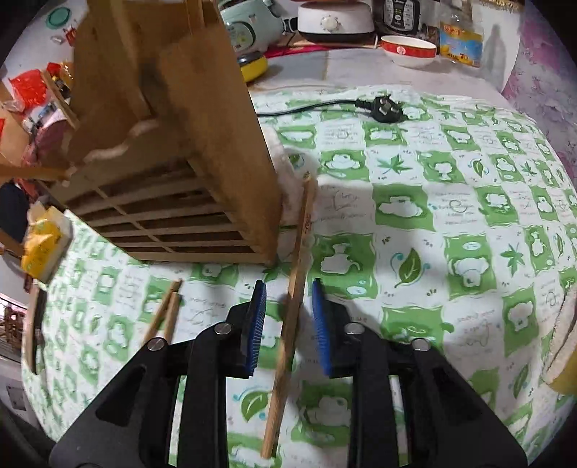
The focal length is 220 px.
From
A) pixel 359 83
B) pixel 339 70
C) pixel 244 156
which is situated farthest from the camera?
pixel 339 70

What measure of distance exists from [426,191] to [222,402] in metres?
0.180

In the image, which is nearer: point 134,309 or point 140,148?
point 140,148

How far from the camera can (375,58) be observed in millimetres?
350

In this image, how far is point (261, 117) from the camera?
0.256m

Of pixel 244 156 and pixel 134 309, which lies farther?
pixel 134 309

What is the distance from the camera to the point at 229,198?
89 millimetres

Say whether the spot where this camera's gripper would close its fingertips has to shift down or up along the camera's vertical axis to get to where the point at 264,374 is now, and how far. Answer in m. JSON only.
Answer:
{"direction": "down", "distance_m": 0.048}

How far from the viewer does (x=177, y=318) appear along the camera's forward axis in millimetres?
142

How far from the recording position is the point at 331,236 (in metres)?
0.148

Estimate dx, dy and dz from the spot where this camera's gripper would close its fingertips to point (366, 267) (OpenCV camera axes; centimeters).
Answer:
(4.7, -1.4, 0.1)

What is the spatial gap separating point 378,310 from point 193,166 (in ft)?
0.389

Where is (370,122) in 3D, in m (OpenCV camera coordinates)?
(0.088, -0.117, 0.206)

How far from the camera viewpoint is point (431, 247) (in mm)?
125

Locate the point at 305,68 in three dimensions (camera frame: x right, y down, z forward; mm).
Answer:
(34, -338, 370)

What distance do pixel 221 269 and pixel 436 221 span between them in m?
0.160

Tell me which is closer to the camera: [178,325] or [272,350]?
[272,350]

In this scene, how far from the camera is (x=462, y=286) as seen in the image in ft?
0.347

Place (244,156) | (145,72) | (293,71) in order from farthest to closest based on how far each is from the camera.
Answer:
(293,71) → (244,156) → (145,72)

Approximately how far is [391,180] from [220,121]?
0.138 metres

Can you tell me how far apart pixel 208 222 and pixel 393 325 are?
0.115 m

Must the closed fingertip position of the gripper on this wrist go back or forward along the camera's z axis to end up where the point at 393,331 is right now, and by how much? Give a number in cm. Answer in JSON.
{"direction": "back", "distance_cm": 2.3}

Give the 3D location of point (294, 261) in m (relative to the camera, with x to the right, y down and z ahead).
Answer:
(0.004, 0.020, 0.144)

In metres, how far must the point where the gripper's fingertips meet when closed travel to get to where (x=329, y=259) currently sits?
0.033

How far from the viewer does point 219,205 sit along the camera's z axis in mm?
92

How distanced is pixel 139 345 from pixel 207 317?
76 mm

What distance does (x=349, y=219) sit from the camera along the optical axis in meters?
0.151
